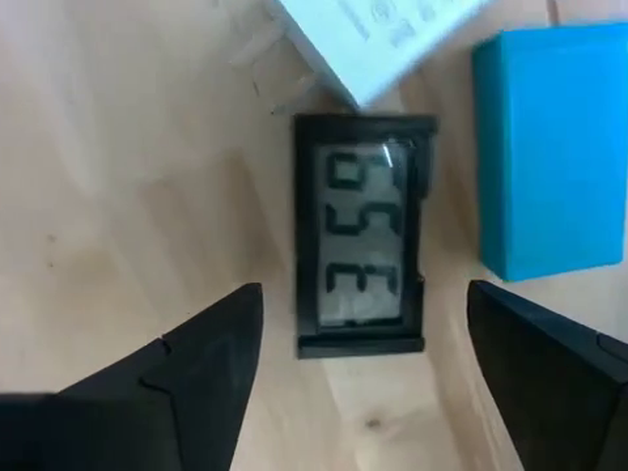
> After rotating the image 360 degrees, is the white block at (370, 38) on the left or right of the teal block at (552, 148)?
Left
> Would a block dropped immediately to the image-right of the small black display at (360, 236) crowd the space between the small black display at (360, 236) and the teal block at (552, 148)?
Yes
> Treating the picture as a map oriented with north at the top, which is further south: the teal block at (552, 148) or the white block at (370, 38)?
The teal block
